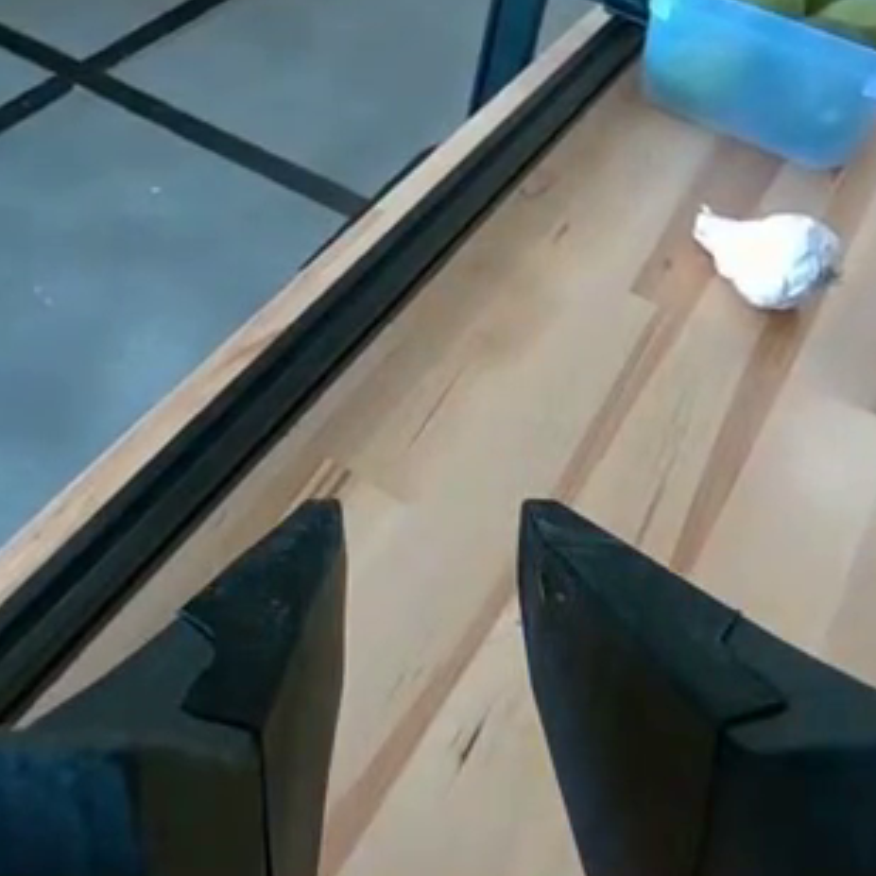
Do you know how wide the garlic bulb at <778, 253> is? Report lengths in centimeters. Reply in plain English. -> Side to side, the width of the garlic bulb at <778, 253> is about 4.9 cm.
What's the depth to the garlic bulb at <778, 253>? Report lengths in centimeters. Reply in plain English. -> The garlic bulb at <778, 253> is at a depth of 36.4 cm.
